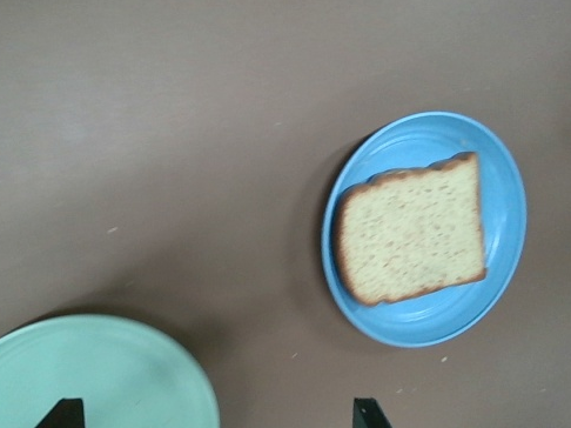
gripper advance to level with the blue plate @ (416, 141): 237 millimetres
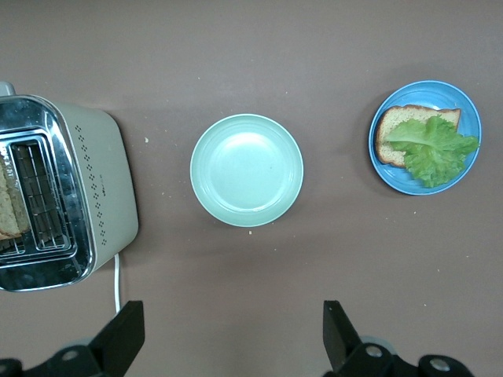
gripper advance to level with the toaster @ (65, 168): 216 millimetres
